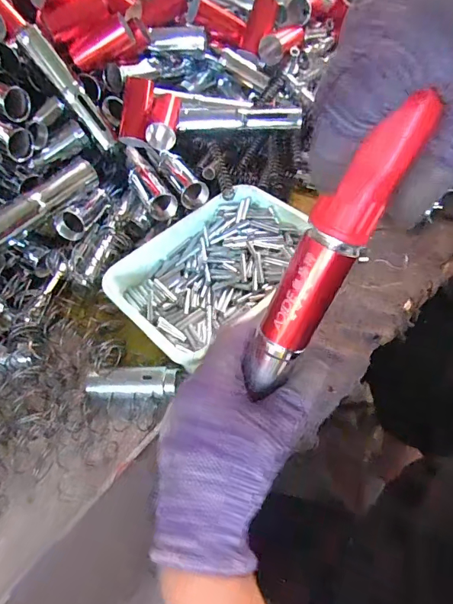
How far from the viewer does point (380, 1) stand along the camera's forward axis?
158 millimetres

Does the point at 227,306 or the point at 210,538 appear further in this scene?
the point at 227,306

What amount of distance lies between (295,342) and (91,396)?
17.6cm

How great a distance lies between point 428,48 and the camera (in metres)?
0.145

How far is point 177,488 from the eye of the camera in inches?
8.87

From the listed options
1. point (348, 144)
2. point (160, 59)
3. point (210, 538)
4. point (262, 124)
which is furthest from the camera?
point (160, 59)

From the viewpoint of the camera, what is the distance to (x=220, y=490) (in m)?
0.219

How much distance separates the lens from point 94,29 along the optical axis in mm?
429

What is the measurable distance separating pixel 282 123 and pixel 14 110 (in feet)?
0.849

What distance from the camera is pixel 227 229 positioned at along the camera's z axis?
40.0 cm

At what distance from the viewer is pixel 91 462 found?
30.1 cm

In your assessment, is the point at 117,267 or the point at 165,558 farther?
the point at 117,267

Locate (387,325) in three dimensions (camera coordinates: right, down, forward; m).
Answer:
(0.133, 0.019, 0.353)

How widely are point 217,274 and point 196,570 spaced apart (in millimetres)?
234

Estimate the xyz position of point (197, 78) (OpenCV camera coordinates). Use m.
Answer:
(-0.036, -0.274, 0.521)

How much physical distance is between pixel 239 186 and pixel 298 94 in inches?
6.11

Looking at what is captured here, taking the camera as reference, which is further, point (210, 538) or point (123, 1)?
point (123, 1)

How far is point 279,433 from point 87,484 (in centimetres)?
15.0

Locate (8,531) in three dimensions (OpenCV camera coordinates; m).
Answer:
(-0.147, 0.155, 0.287)

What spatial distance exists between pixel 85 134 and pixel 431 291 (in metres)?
0.370

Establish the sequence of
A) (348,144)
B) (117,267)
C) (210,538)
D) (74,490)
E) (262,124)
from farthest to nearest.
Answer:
1. (262,124)
2. (117,267)
3. (74,490)
4. (210,538)
5. (348,144)

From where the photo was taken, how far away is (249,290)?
1.184 ft

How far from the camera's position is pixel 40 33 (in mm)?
411
